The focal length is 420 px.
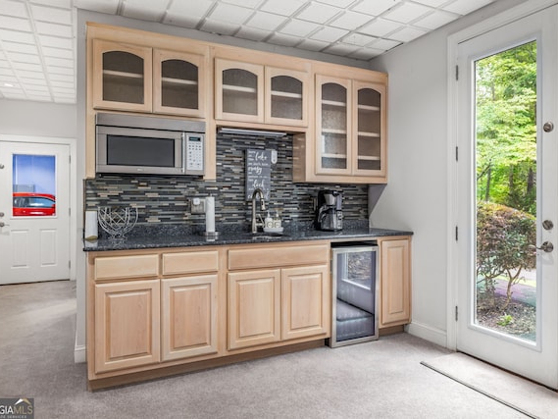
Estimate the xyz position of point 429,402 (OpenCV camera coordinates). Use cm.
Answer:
(86, 111, 238)

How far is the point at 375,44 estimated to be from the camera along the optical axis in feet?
12.1

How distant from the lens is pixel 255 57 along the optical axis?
129 inches

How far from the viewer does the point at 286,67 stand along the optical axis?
133 inches

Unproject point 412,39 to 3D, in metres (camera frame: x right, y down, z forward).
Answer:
(1.14, -1.45, 3.55)

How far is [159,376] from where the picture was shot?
2755mm

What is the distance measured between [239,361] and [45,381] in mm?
1258

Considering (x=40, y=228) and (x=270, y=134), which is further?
(x=40, y=228)

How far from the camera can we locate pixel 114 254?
255 centimetres

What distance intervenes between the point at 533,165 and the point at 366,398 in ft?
5.89

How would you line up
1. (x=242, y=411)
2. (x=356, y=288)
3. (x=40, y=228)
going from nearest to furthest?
(x=242, y=411), (x=356, y=288), (x=40, y=228)

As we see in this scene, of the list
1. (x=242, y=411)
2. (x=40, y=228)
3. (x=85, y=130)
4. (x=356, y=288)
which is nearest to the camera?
(x=242, y=411)

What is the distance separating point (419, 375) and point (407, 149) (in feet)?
6.12

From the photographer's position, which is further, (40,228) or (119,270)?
(40,228)

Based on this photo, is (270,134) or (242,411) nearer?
(242,411)

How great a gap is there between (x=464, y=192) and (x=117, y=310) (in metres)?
2.56

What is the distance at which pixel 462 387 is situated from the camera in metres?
2.57

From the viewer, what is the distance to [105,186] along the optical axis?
3120 millimetres

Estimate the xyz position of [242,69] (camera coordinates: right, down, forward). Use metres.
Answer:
(-0.28, -1.09, 3.23)

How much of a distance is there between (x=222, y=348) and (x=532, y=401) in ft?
6.30

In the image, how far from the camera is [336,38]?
3565 mm

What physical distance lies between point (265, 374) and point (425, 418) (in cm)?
105

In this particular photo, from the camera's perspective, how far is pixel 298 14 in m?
3.09
